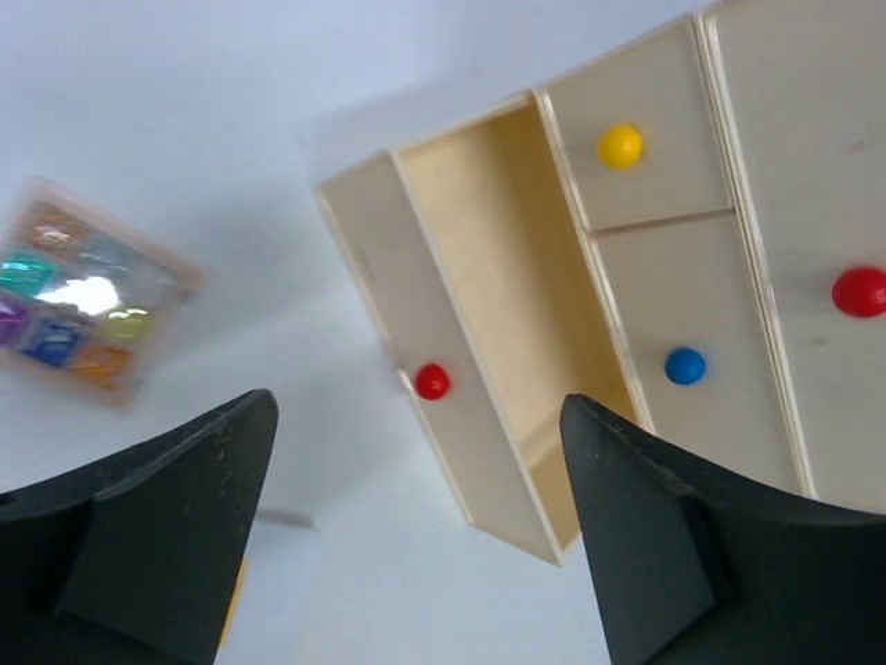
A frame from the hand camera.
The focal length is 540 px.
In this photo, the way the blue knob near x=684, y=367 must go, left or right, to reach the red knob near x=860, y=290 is right.
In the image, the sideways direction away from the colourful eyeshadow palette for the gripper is right.
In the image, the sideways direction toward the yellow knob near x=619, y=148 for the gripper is right.
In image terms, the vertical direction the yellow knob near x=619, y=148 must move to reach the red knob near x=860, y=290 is down.
